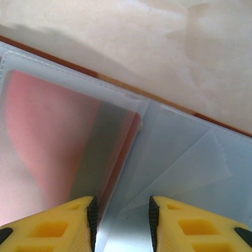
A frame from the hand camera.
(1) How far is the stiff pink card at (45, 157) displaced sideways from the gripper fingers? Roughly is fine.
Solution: 3 cm left, more or less.
